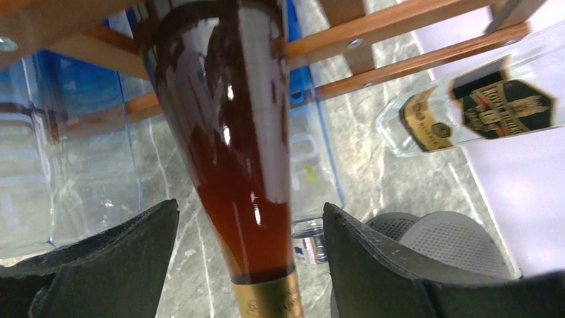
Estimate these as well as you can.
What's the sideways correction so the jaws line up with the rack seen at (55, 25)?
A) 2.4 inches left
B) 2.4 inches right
A
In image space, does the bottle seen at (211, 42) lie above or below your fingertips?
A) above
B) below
A
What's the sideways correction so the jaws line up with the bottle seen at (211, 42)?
0.5 inches left
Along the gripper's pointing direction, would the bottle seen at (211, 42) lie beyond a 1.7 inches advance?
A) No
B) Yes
A
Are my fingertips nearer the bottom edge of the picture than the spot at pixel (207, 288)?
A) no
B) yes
A
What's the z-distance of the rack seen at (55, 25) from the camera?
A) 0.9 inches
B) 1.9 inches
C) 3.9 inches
C
